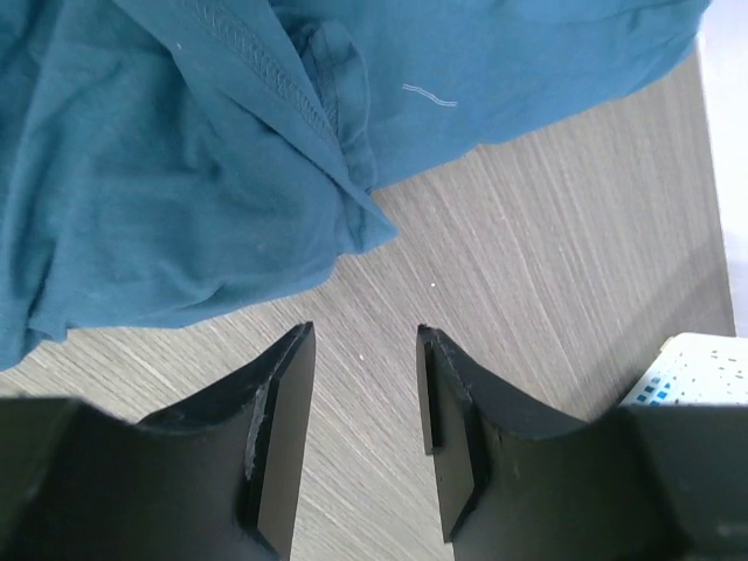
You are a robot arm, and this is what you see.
Operator: Relative to the gripper, how far over to the left or right is the cloth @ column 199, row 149?
(a) 58 millimeters to the right
(b) 58 millimeters to the left
Robot: (b)
Operator: How much more forward travel do the fingers need to be level with the cloth?
(a) 87 millimeters
(b) 53 millimeters
Robot: (b)
